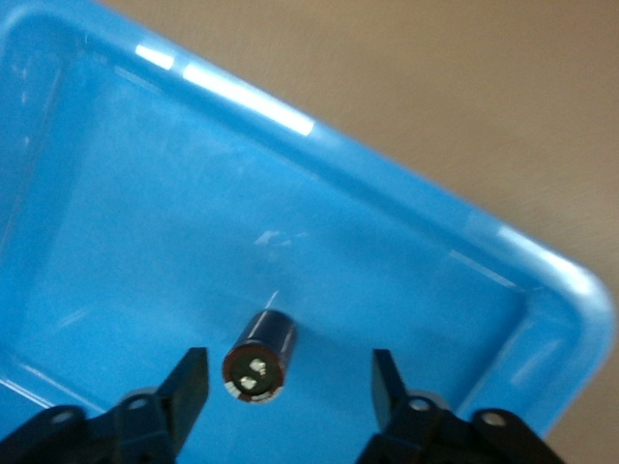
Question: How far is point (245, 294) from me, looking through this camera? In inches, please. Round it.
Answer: 9

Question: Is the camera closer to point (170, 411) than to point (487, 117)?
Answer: Yes.

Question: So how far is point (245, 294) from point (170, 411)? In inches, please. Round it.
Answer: 4

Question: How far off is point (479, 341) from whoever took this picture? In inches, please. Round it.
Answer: 8

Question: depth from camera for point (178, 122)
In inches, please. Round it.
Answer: 8

